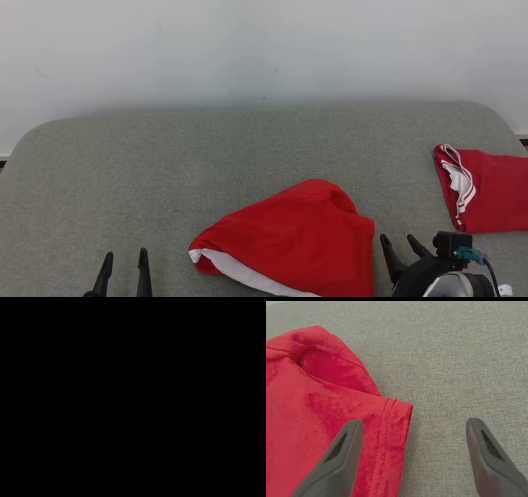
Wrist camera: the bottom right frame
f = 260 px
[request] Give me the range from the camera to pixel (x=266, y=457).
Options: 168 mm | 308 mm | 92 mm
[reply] 168 mm
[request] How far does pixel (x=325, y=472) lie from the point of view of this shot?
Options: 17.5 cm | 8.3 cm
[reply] 8.3 cm
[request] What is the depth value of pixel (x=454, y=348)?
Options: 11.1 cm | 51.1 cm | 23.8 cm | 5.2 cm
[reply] 23.8 cm
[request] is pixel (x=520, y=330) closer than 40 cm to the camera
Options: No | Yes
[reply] Yes
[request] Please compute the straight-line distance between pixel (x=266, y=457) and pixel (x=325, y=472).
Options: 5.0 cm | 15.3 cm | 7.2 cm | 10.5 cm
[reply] 10.5 cm
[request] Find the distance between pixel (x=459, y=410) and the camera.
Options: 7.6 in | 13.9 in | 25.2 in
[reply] 7.6 in
